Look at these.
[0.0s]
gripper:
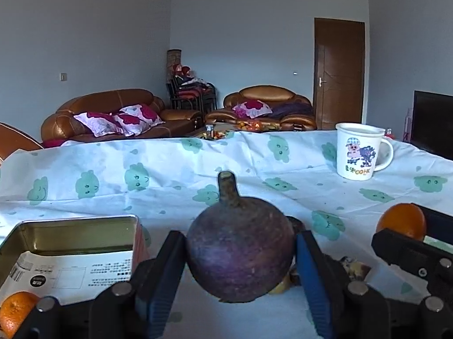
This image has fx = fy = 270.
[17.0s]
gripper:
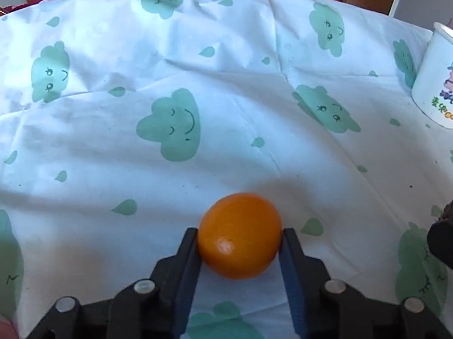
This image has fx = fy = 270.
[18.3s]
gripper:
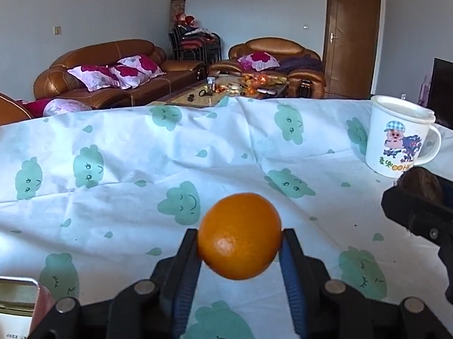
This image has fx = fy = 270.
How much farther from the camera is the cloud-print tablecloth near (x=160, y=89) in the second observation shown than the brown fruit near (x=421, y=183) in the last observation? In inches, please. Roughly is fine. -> 3 inches
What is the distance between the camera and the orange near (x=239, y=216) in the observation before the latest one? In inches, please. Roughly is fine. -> 4 inches
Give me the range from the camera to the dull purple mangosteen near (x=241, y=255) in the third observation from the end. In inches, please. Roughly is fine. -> 4 inches
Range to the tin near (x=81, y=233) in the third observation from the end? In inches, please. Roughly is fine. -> 10 inches
